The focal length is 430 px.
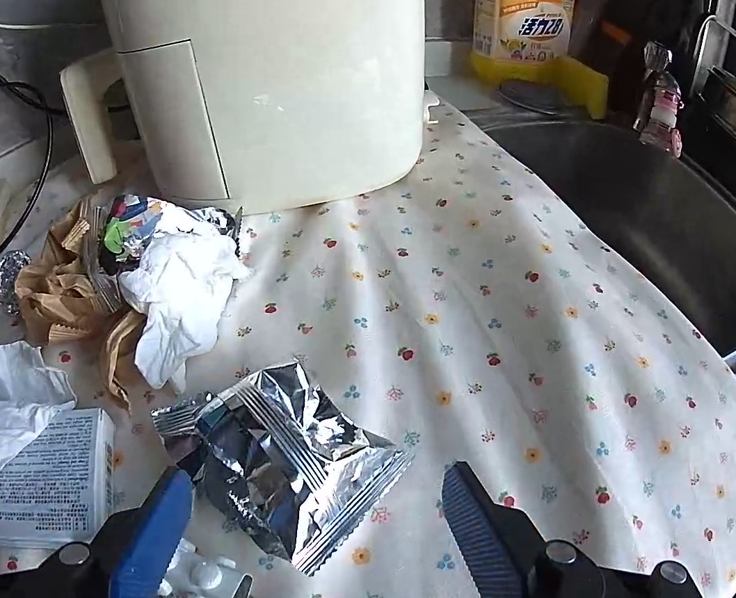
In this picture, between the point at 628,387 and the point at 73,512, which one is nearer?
the point at 73,512

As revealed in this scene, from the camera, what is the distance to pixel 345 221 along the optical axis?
27.8 centimetres

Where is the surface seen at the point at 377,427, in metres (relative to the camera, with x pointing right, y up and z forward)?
(0.005, -0.057, 0.186)

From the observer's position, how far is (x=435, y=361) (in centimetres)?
21.1

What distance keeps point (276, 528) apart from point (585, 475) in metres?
0.134

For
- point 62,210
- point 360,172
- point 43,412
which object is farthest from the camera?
point 62,210

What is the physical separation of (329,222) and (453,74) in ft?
1.223

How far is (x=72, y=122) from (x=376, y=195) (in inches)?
9.65

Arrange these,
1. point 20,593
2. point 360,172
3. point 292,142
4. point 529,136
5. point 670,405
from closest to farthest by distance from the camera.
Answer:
point 20,593 < point 670,405 < point 292,142 < point 360,172 < point 529,136

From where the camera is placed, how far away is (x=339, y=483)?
0.146 metres

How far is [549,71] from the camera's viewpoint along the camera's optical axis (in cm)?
47.4

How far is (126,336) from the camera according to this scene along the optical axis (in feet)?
0.586

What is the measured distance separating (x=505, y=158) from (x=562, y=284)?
0.145 meters

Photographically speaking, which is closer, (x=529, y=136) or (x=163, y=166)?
(x=163, y=166)

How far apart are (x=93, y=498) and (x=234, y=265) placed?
13.8 centimetres

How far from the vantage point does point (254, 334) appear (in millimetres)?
222

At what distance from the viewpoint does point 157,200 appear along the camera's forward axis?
21.9 cm

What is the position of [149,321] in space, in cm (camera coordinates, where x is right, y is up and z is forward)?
(-10.0, -0.8, 17.8)

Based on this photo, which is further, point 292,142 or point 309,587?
point 292,142

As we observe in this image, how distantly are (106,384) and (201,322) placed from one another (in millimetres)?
54

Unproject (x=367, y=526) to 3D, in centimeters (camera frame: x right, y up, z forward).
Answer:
(0.2, -9.2, 15.6)

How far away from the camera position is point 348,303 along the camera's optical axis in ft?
0.761

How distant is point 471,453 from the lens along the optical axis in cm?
17.8
